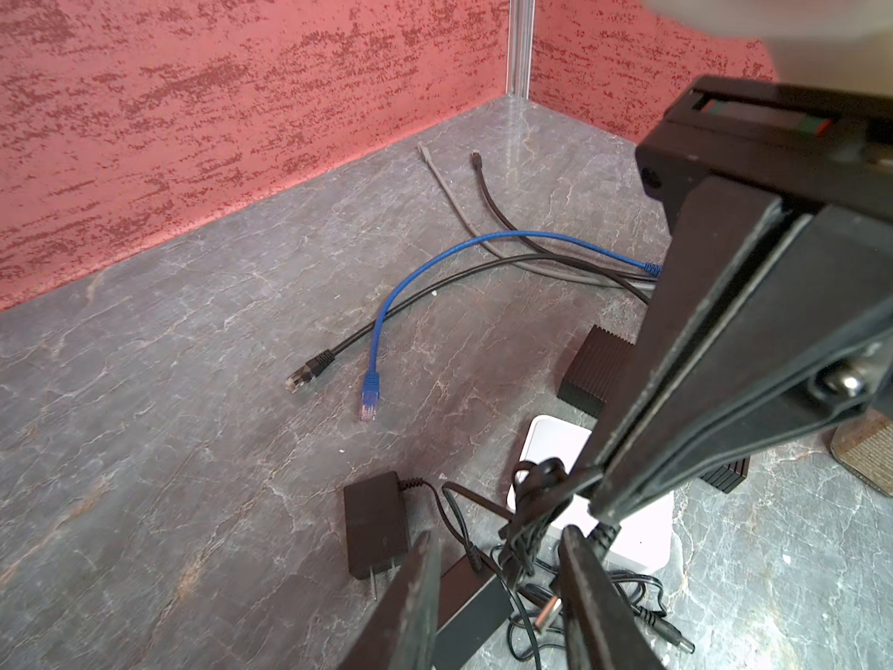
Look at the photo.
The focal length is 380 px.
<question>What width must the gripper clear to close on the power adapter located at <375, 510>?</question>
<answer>1.5 in</answer>
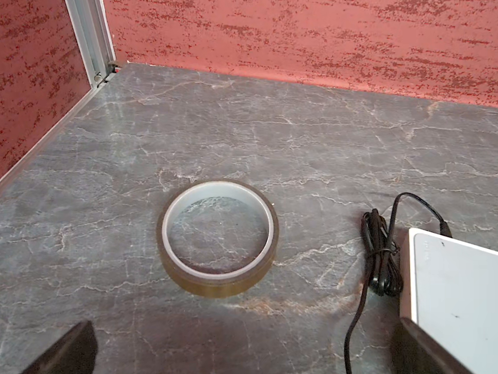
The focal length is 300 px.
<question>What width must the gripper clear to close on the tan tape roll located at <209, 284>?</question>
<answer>3.4 in</answer>
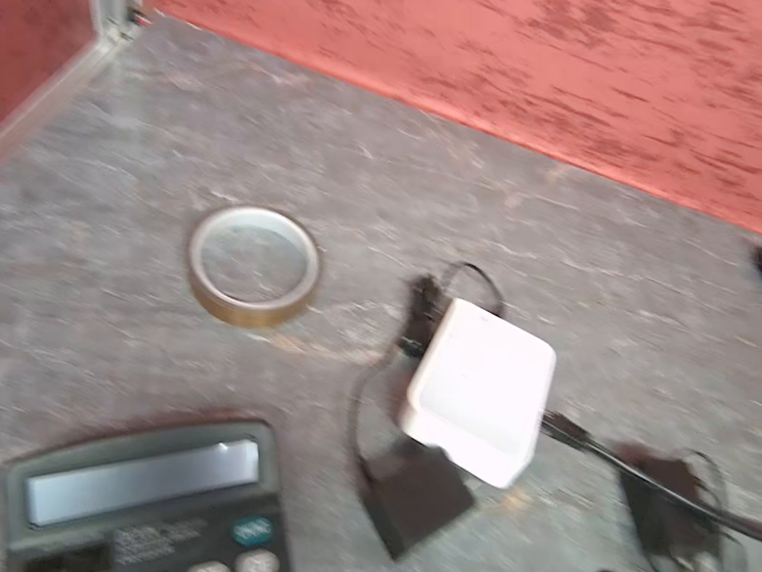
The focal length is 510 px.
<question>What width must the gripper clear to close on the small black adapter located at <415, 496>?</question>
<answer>2.1 in</answer>
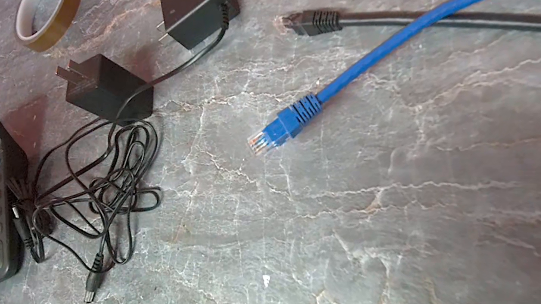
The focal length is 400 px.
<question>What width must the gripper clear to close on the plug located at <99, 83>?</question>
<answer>1.6 in</answer>
